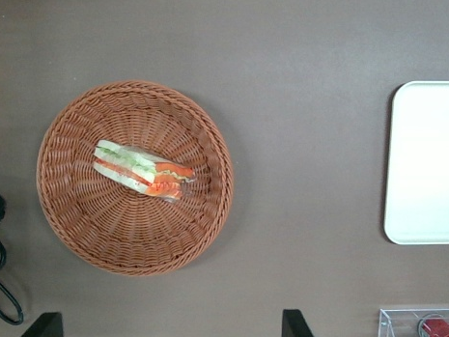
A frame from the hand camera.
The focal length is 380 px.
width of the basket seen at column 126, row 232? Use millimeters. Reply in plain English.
The basket seen at column 126, row 232 measures 289 millimeters across.

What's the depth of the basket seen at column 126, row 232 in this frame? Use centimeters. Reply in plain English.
The z-distance from the camera to the basket seen at column 126, row 232 is 60.8 centimeters.

